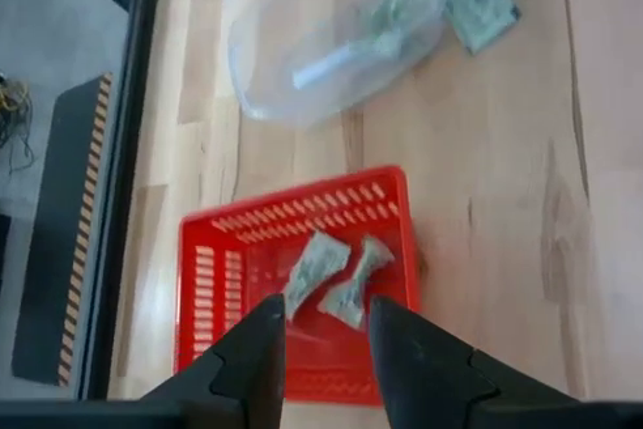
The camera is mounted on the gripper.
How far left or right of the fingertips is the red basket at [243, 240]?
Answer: 1.7 inches to the left
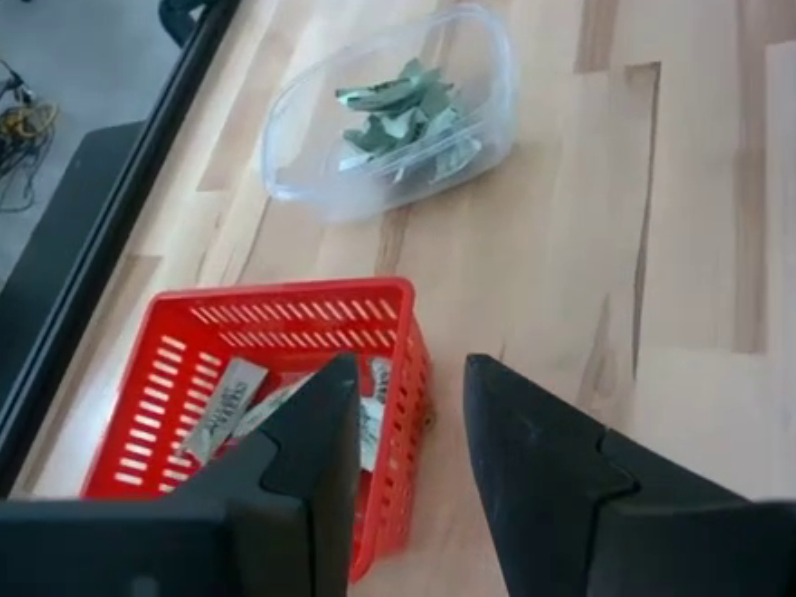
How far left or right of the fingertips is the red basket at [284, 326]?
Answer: 1.9 inches to the left
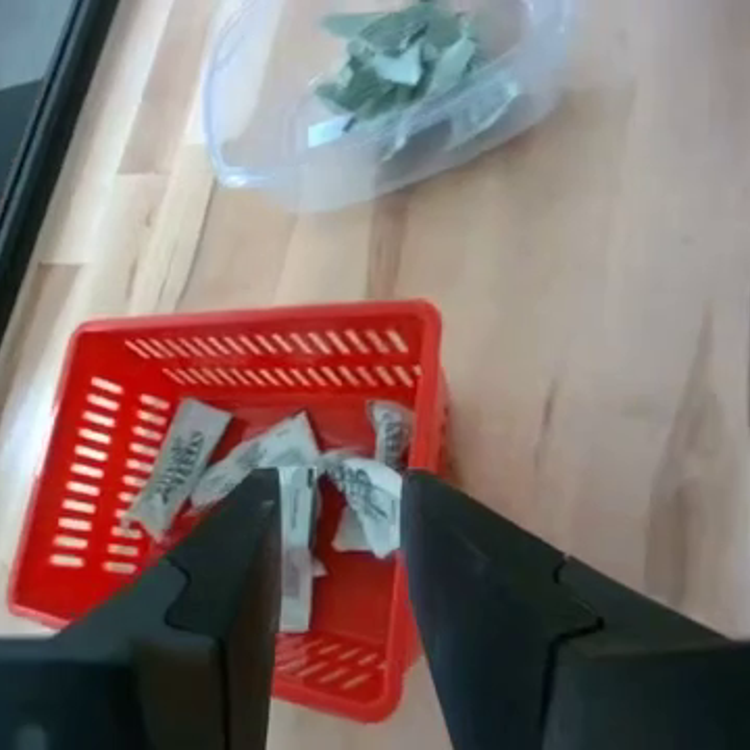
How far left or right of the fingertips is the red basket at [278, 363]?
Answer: 0.5 inches to the left
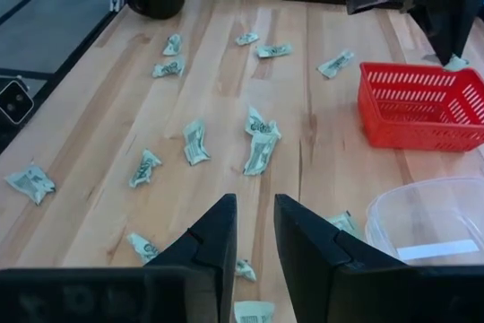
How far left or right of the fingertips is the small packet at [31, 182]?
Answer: 9.3 inches to the left
